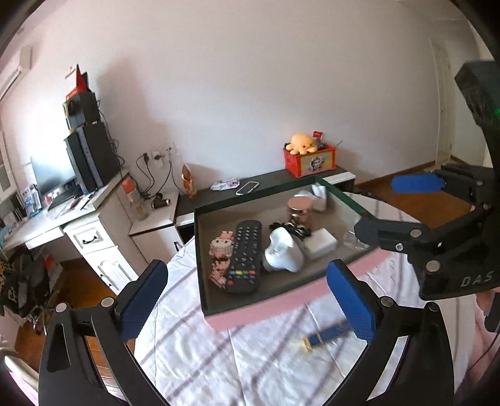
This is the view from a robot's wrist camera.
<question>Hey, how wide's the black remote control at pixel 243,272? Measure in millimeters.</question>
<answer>43 millimeters</answer>
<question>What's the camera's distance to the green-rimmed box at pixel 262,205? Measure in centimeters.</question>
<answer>41 centimeters</answer>
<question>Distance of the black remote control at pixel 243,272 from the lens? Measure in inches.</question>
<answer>10 inches</answer>
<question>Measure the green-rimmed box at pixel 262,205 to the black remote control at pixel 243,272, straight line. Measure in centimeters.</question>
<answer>19 centimeters</answer>
